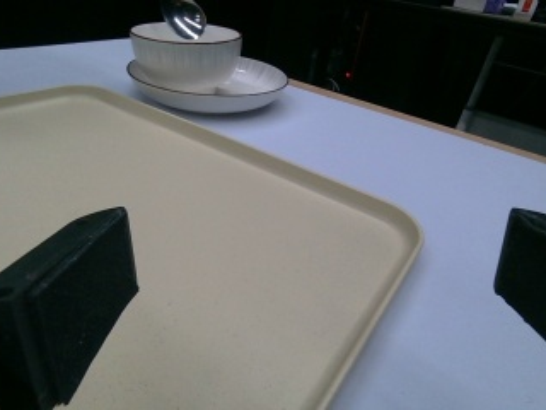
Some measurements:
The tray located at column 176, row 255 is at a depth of 8.2 inches.
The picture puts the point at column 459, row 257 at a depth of 9.3 inches.
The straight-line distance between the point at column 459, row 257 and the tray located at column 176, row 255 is 6.9 inches.
